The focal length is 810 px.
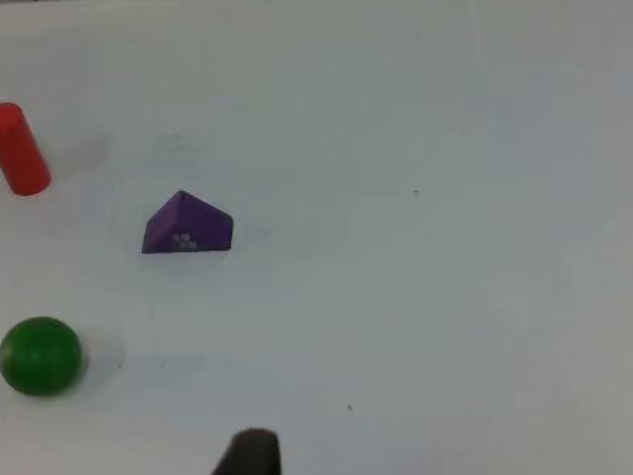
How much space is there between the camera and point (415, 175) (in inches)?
22.11

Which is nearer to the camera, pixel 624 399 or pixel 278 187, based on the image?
pixel 624 399

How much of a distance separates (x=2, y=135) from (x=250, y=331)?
21.4 centimetres

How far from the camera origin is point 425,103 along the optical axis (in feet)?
2.011

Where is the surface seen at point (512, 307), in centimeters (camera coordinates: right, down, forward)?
(11.6, 4.2, 48.1)

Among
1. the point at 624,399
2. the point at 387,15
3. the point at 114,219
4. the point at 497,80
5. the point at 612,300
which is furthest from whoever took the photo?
the point at 387,15

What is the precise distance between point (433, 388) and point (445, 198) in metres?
0.149

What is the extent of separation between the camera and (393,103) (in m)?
0.616

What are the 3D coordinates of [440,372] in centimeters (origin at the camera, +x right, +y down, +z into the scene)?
(6.9, 7.6, 45.4)

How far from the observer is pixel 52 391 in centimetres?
45.2

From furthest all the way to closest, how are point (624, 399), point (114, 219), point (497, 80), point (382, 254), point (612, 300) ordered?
1. point (497, 80)
2. point (114, 219)
3. point (382, 254)
4. point (612, 300)
5. point (624, 399)

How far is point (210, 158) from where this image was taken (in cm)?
59.1

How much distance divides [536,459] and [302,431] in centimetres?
12.2

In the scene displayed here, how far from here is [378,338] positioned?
18.62 inches

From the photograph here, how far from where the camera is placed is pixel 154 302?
50.4 cm

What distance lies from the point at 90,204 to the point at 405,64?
0.265 metres

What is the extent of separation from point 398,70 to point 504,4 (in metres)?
0.121

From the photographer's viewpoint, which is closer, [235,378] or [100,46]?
[235,378]

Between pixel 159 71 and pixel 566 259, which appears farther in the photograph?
pixel 159 71

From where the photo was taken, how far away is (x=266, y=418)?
0.443 meters

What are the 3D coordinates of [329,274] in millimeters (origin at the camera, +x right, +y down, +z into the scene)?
(8, 23, 509)

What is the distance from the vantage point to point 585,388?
17.36 inches

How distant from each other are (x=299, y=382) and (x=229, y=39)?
0.345m
